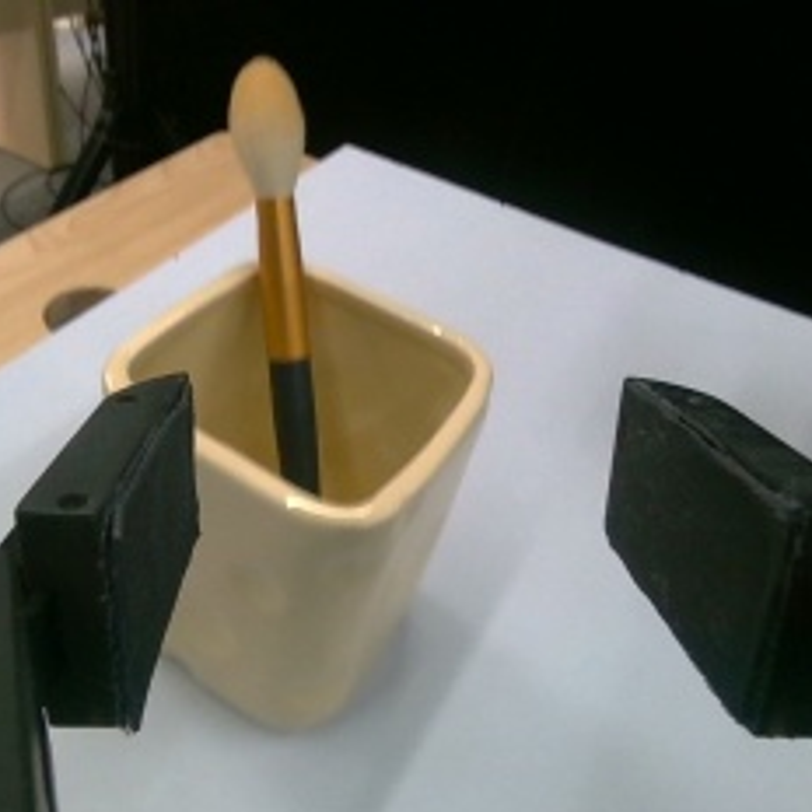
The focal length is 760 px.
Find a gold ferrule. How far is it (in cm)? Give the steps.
Pixel: (281, 257)
Edge pixels: (271, 199), (291, 359)
Apparent size = √((291 − 271)² + (359 − 199)²) = 161 px
True size ≈ 4.6 cm
Distance = focal length × true size / apparent size = 760 × 4.6 / 161 = 21.7 cm
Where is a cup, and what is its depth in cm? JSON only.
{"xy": [309, 561], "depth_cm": 16.9}
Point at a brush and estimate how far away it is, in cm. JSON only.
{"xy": [264, 120], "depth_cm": 20.5}
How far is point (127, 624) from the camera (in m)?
0.077
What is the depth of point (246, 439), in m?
0.256
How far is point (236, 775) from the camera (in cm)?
22.5
